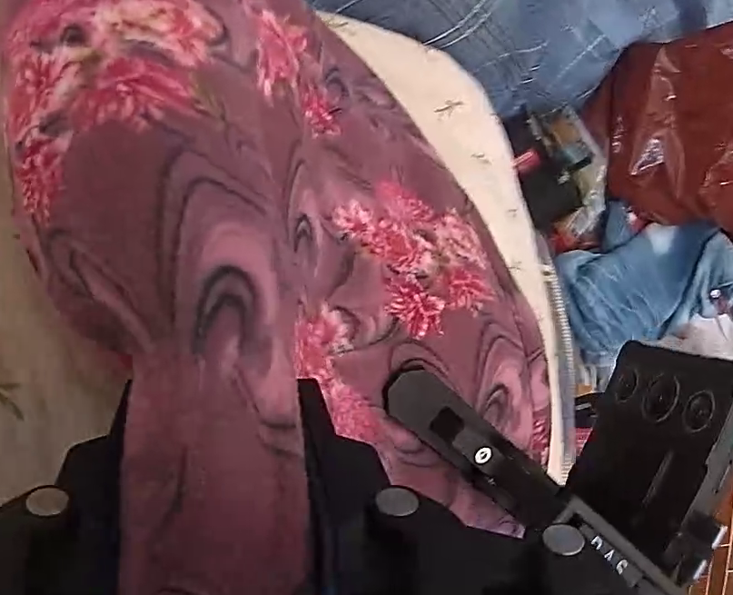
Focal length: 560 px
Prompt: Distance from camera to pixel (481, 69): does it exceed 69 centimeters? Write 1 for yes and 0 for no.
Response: 0

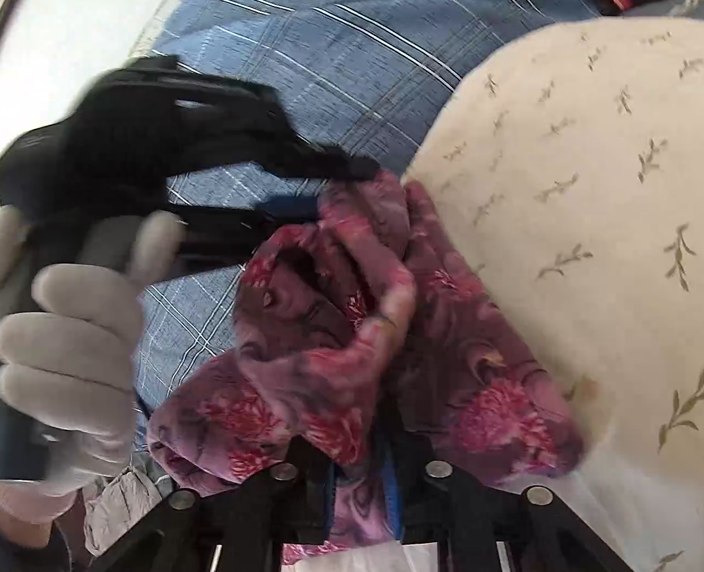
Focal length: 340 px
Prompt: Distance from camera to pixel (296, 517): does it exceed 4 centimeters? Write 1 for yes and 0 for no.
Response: 1

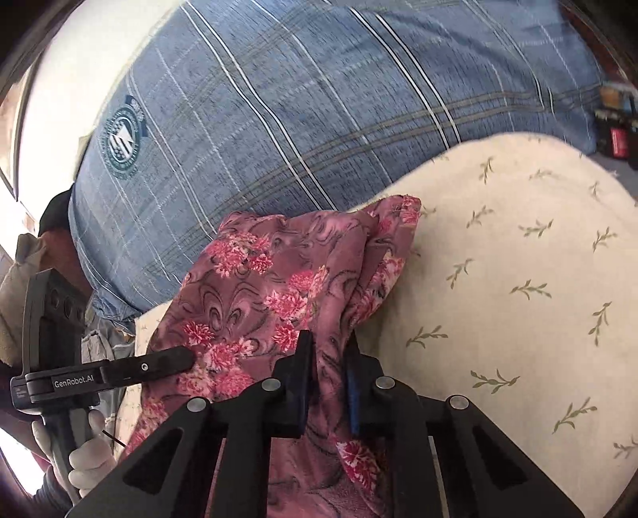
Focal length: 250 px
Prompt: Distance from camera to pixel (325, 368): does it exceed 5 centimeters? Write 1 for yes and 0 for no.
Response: 1

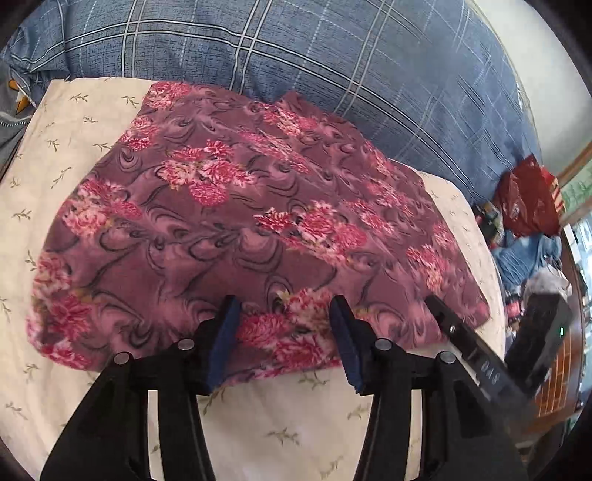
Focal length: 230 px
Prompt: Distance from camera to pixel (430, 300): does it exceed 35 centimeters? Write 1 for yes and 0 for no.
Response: 0

